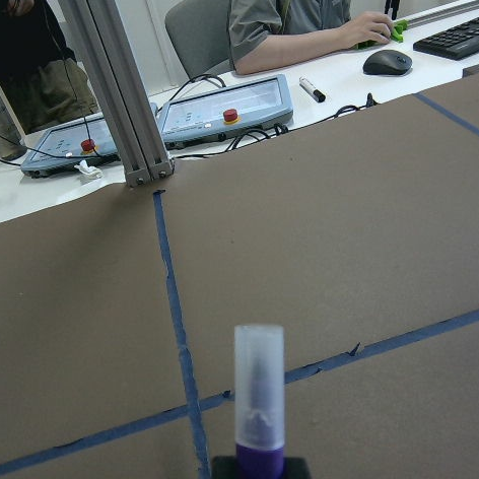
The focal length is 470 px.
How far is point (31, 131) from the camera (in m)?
1.461
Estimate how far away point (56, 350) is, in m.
0.444
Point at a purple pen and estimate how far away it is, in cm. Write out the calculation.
Location: (257, 342)
Edge pixels: (235, 401), (283, 401)
Size in the image = 283 - 235 = 48 px
True size ≈ 1.4 cm
Depth = focal length * true size / size in the image = 470 * 1.4 / 48 = 13.7 cm
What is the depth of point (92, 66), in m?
0.561
